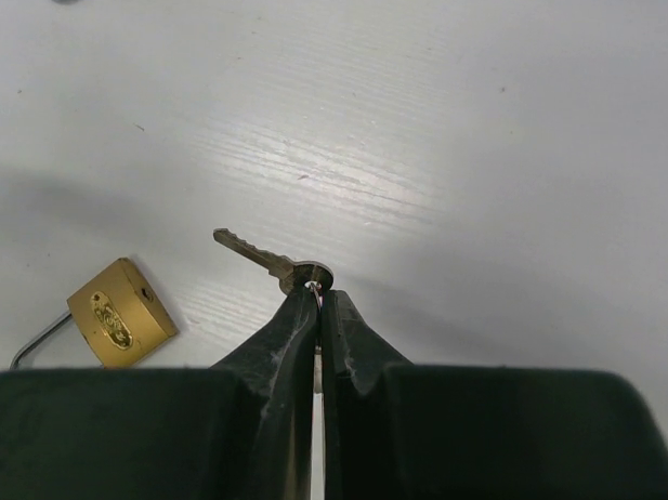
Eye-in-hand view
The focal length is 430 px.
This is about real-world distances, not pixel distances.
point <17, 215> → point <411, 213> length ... 25 centimeters.
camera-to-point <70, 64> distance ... 26 centimeters.
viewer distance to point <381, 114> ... 24 centimeters.
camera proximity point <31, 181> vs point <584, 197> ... Point <584, 197>.
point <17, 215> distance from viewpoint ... 27 centimeters.
